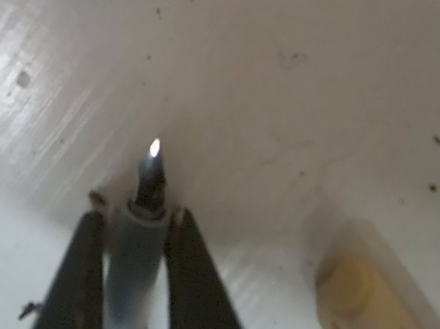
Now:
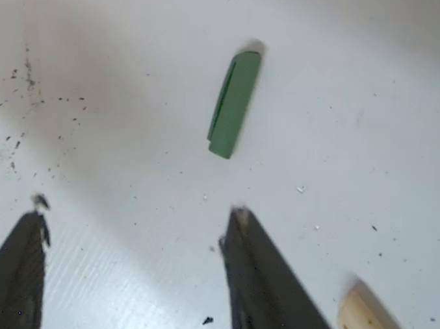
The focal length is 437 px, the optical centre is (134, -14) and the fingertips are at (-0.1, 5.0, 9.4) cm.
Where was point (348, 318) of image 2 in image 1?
[358, 327]
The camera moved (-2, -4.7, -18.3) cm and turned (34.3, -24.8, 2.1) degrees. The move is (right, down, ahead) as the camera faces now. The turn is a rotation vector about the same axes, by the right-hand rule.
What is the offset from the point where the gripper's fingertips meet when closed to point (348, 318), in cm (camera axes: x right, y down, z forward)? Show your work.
In image 1: (358, 327)
Lens distortion: small
With the camera's turn undone = (358, 327) rotated by (-34.3, 24.8, -2.1) degrees = (3289, 4334)
Disparity in y = 4334 - 318 = 4016 px
Pixels from centre = 4334 - (-14) = 4348 px
Depth = (focal length × move down - pixels from centre × move ahead) / disparity = (437 × (-4.7) - 4348 × (-18.3)) / 4016 = (-2053.9 - (-79568.4)) / 4016 = 77514.5 / 4016 = 19.3 cm
Right of the camera ≈ 9.4 cm
Down from the camera ≈ 13.8 cm
From the fingertips = (right, down, depth) - fingertips = (9.4, 13.8, 19.3) - (-0.1, 5.0, 9.4) = (9.5, 8.8, 9.9) cm
Between the fingers? no
